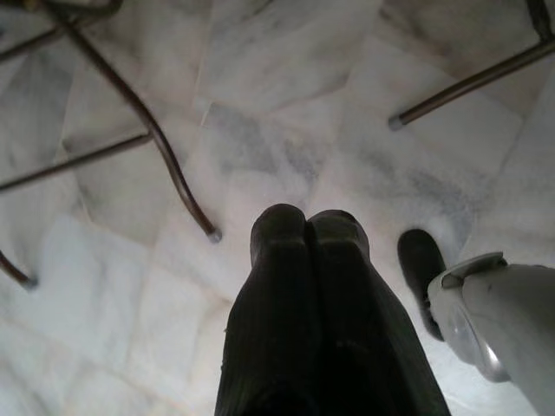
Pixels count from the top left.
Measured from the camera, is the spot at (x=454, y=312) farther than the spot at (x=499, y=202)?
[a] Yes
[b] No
[b] No
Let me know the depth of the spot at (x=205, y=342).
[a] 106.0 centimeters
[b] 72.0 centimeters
[b] 72.0 centimeters
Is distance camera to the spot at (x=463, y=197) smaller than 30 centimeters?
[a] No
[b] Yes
[a] No
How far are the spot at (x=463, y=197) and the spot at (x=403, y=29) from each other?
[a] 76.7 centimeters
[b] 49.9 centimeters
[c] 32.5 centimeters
[c] 32.5 centimeters
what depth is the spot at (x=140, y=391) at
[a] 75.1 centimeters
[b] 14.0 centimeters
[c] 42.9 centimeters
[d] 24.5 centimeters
[a] 75.1 centimeters
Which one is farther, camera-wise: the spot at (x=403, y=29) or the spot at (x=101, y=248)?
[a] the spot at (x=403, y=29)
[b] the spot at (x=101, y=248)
[b] the spot at (x=101, y=248)
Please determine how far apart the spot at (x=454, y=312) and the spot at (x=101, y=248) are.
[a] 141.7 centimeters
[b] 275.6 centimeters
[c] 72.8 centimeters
[c] 72.8 centimeters
